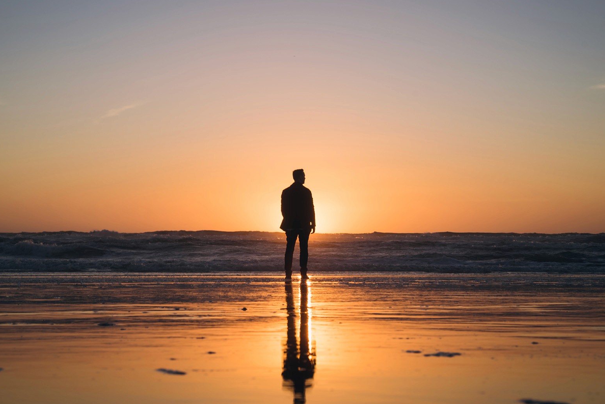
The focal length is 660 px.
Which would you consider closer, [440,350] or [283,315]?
[440,350]

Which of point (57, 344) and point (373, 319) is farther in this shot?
point (373, 319)

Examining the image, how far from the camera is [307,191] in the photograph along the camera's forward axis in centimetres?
1310

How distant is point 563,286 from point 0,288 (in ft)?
27.8

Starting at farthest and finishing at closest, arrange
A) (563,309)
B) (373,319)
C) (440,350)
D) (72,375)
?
1. (563,309)
2. (373,319)
3. (440,350)
4. (72,375)

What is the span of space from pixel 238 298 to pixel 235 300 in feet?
0.91

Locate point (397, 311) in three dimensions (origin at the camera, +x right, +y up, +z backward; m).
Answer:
(0.92, -1.06, -6.41)

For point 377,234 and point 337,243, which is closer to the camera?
point 337,243

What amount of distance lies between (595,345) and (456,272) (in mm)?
12442

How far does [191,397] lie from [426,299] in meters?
5.60

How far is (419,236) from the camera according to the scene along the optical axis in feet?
177

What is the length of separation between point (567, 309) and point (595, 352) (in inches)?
113

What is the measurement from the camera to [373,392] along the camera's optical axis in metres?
2.82

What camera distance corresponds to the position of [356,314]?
19.8 ft

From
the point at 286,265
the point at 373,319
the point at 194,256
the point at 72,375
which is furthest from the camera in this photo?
the point at 194,256

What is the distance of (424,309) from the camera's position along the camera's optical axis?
21.7 ft

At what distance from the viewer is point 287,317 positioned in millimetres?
5764

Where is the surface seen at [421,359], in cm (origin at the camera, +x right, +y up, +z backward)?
(66, -87, -364)

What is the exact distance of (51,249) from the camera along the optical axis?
2463 centimetres

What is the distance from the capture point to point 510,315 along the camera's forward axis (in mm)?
6038

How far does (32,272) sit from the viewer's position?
14911 millimetres

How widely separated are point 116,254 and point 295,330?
66.1ft

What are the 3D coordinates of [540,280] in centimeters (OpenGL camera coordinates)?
(438, -145, -1218)
